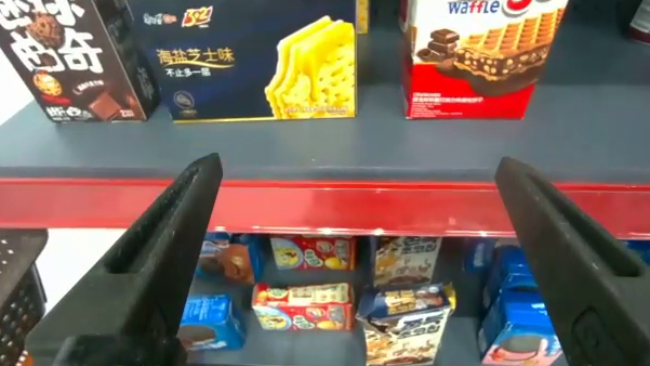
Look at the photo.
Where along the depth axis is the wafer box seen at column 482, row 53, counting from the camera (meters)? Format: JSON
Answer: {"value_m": 0.256}
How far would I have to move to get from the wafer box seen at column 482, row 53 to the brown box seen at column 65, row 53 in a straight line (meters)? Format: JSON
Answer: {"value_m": 0.312}
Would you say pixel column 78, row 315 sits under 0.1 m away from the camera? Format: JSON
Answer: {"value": true}
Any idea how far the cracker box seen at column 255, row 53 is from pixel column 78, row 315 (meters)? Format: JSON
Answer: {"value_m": 0.230}
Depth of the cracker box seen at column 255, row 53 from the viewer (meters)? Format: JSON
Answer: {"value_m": 0.263}
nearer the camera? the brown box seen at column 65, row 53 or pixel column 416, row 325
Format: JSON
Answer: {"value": "brown box seen at column 65, row 53"}
